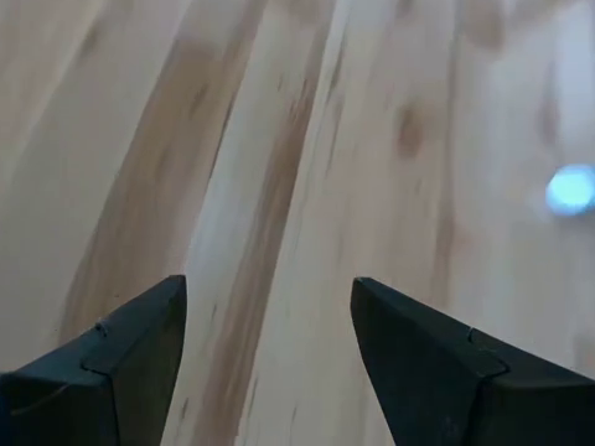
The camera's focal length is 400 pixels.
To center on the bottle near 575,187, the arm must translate right.
